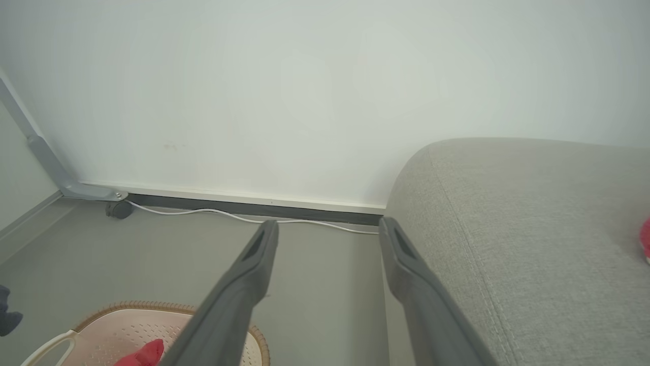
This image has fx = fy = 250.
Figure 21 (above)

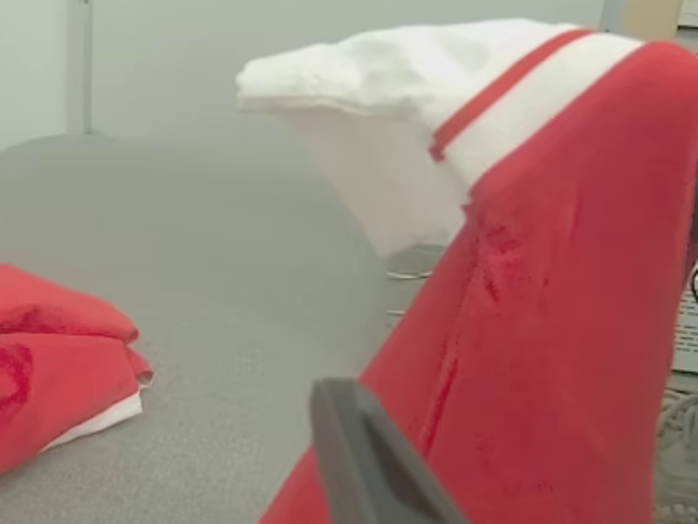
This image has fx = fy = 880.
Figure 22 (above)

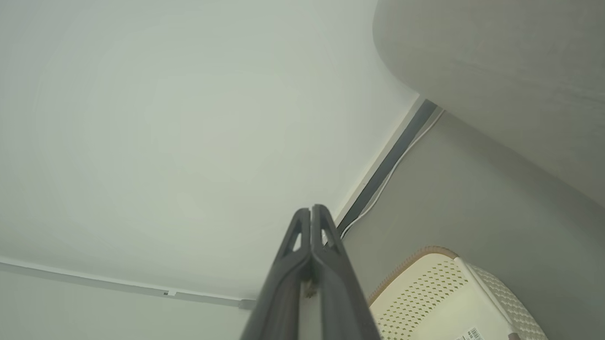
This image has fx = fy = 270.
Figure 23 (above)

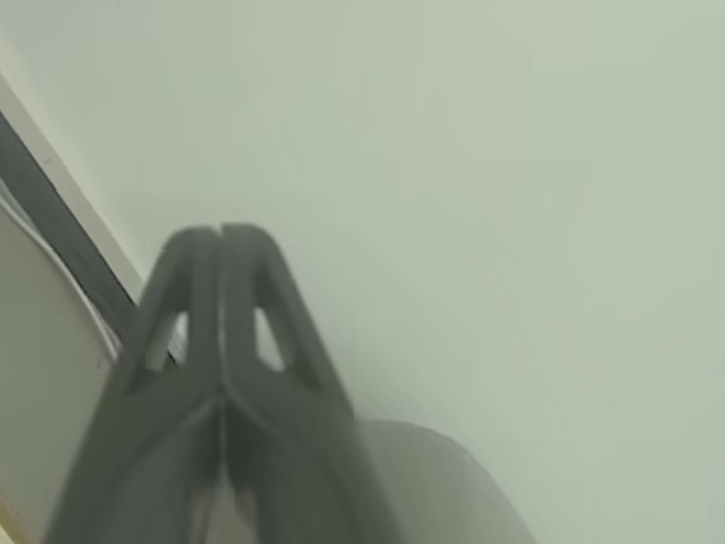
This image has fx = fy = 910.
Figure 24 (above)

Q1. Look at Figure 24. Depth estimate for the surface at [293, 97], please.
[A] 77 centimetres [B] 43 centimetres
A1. [A] 77 centimetres

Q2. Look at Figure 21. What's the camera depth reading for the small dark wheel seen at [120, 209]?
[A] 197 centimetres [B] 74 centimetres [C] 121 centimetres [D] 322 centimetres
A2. [B] 74 centimetres

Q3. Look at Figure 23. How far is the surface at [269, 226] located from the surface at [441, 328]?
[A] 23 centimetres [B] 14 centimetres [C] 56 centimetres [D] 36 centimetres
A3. [C] 56 centimetres

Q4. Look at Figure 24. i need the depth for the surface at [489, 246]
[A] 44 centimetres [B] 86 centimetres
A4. [B] 86 centimetres

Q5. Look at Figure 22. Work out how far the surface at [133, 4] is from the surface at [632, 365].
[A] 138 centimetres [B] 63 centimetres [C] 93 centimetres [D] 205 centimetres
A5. [A] 138 centimetres

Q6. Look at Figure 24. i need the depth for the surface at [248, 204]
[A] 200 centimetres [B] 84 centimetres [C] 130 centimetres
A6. [B] 84 centimetres

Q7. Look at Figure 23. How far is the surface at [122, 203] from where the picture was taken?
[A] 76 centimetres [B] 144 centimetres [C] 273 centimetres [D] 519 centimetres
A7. [A] 76 centimetres

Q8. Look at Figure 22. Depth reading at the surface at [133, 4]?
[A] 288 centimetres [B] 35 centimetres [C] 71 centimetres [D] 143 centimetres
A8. [D] 143 centimetres

